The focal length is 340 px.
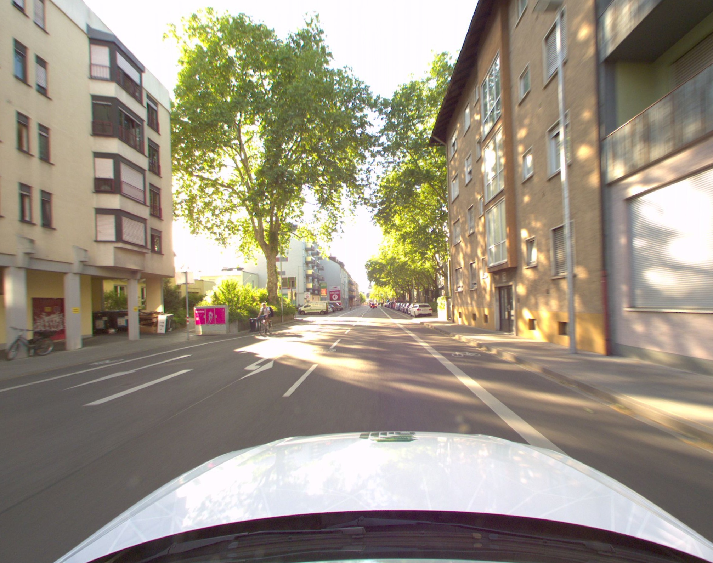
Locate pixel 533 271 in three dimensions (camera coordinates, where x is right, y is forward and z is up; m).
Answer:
(6.00, 11.11, 0.32)

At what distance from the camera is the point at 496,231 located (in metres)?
13.9

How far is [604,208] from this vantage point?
7.57m

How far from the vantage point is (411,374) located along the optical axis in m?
7.03

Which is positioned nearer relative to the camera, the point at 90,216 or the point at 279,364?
the point at 279,364

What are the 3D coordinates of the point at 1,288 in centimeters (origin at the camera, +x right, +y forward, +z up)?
(-1509, 1604, -38)

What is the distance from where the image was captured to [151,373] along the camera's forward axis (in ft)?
28.5

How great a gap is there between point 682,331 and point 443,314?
20106 mm

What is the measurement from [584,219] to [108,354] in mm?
16649

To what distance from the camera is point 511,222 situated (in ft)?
41.0

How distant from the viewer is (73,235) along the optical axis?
52.8 feet

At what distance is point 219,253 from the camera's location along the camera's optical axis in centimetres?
4154

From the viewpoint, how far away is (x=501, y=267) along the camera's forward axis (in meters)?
13.4

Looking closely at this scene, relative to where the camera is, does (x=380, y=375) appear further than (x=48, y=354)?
No

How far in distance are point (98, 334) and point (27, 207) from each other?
919cm

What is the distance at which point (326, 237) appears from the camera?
43960 mm

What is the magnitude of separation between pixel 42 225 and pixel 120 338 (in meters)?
6.74

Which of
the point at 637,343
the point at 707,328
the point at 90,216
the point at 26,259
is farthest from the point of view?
the point at 90,216

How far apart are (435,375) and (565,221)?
5.06m

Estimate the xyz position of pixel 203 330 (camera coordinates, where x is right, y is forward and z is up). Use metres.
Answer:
(-9.69, 22.89, -3.16)

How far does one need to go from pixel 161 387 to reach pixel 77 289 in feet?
41.4

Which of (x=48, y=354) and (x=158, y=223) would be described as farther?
(x=158, y=223)

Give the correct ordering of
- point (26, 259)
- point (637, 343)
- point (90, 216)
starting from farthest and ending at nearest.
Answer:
point (90, 216)
point (26, 259)
point (637, 343)
